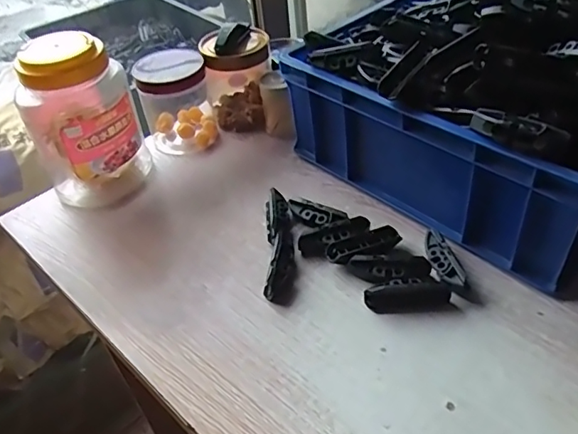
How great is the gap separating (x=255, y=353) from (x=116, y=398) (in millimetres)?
898

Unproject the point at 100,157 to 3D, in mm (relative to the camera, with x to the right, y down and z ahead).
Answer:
(-199, -63, 550)

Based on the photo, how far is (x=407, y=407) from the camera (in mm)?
384

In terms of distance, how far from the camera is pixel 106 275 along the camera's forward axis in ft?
1.734

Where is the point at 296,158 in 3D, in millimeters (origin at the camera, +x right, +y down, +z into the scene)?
(8, -70, 622)

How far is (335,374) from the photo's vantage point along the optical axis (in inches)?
16.13

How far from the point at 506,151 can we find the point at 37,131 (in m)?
0.459

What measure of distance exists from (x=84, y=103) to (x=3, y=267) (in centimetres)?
67.3

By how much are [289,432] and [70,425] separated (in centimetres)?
97.2

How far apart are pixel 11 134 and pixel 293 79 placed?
74.4 centimetres

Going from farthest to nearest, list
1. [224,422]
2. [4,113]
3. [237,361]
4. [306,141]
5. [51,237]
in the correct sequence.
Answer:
[4,113] > [306,141] > [51,237] > [237,361] > [224,422]

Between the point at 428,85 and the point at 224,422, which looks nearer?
the point at 224,422

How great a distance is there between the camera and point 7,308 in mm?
1100

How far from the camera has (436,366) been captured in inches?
16.01

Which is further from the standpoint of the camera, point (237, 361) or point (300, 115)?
point (300, 115)

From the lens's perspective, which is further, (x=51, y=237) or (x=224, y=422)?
(x=51, y=237)

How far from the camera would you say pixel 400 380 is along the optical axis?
15.75 inches

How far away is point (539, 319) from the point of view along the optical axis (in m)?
0.426

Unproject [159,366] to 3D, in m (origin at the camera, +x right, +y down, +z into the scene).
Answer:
(-0.105, 0.121, 0.423)

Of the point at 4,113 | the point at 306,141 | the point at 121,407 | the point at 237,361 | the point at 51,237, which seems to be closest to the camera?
the point at 237,361

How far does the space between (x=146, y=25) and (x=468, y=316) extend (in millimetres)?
1383

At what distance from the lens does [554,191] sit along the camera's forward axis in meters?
0.383

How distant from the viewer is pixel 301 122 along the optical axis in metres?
0.595
